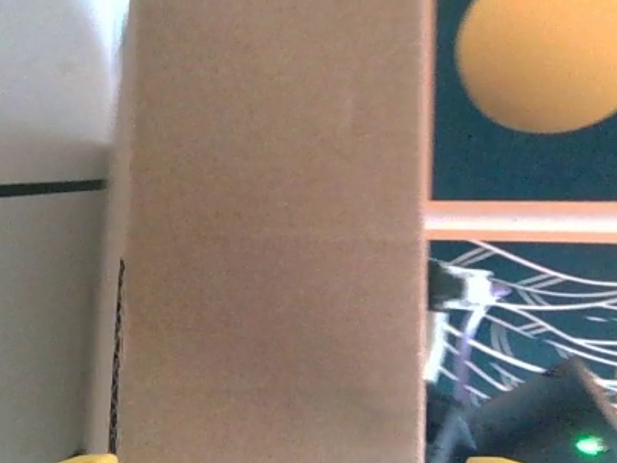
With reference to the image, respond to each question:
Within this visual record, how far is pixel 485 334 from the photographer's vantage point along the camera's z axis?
0.656m

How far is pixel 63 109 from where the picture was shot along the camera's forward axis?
0.695 feet

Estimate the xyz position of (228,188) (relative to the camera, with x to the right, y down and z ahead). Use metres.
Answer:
(-0.013, -0.007, 0.101)

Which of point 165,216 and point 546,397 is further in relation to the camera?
point 546,397

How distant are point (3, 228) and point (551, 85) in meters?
0.575

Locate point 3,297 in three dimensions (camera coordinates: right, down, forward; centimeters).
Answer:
(-9.4, 2.0, 18.2)

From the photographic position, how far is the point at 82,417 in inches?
8.78

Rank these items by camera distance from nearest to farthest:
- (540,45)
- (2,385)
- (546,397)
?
(2,385)
(546,397)
(540,45)

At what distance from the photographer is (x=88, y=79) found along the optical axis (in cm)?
22.7

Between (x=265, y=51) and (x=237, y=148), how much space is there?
18mm

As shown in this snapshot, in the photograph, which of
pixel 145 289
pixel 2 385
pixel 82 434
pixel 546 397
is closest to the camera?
pixel 145 289

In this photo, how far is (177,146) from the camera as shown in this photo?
3.91 inches

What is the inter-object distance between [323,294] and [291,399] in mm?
18

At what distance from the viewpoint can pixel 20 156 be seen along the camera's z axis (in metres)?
0.190

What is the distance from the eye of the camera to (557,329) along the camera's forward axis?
2.097 ft

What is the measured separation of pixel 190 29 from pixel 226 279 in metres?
0.043

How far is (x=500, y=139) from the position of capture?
64.1 centimetres

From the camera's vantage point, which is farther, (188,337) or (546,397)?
(546,397)

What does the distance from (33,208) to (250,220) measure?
0.411 feet

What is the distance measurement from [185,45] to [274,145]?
0.88 inches

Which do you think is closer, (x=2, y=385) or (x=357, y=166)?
(x=357, y=166)

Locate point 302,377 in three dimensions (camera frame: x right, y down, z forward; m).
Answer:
(-0.001, 0.024, 0.100)

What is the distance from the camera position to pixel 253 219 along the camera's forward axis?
0.331 feet
